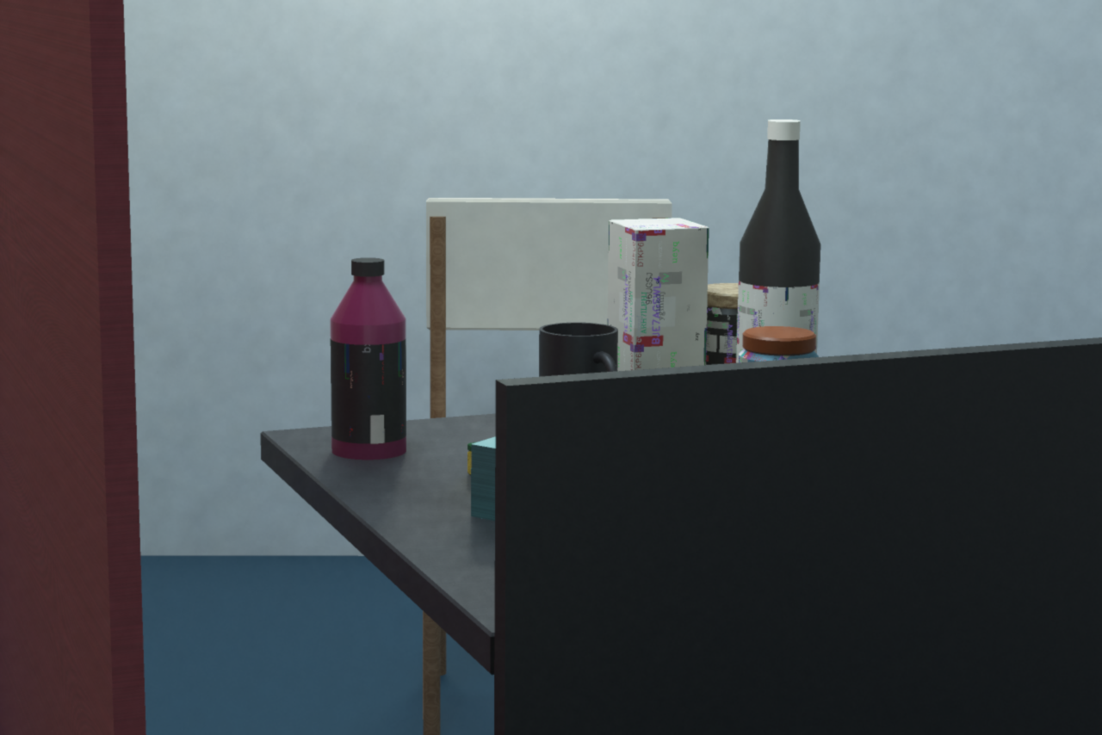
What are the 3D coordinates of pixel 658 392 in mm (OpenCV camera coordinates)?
(69, 16, 1316)

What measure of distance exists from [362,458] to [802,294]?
434 mm

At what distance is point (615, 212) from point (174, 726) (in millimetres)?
1136

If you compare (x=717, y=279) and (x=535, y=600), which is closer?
(x=535, y=600)

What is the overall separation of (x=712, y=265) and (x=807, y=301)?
2.352 m

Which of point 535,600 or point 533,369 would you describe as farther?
point 533,369

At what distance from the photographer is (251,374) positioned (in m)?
4.259

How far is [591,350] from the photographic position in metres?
1.860

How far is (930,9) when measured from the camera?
163.31 inches

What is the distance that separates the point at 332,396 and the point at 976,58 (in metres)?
2.641

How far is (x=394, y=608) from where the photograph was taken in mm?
3987

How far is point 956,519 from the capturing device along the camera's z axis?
1.422 meters

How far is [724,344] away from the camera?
1999 millimetres

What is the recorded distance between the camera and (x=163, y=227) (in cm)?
419.4

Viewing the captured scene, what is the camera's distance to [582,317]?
350.9 cm

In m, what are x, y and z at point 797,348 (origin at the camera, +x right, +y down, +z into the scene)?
(0.206, -0.015, 1.697)

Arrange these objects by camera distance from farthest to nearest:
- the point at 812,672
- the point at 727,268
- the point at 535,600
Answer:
the point at 727,268 → the point at 812,672 → the point at 535,600

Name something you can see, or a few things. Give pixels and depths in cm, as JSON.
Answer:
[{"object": "bottle", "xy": [368, 368], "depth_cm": 182.3}]
